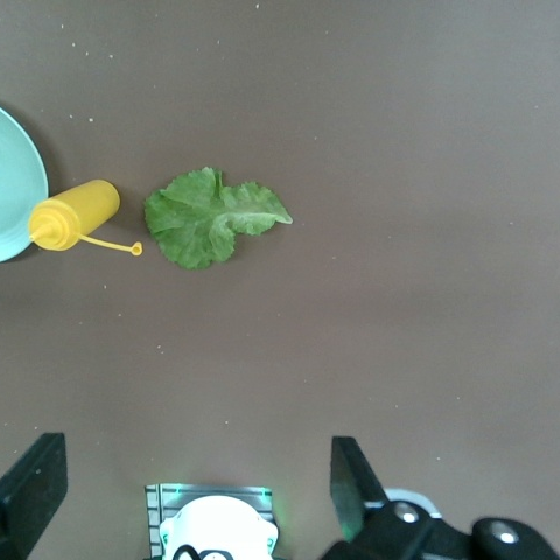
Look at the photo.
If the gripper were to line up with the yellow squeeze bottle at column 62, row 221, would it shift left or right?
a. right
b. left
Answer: b.
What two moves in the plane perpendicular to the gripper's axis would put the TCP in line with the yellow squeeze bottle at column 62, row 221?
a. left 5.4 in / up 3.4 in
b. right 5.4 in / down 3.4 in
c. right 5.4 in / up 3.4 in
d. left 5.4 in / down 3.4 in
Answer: a.
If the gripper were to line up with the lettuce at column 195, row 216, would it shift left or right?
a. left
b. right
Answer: a.
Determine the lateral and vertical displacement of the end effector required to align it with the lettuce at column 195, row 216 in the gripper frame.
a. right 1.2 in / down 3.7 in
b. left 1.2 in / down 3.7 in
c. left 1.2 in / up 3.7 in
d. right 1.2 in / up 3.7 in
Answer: c.
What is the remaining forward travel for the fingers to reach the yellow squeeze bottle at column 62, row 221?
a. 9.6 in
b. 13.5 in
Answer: a.
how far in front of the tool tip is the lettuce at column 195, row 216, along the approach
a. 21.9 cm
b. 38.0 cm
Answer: b.
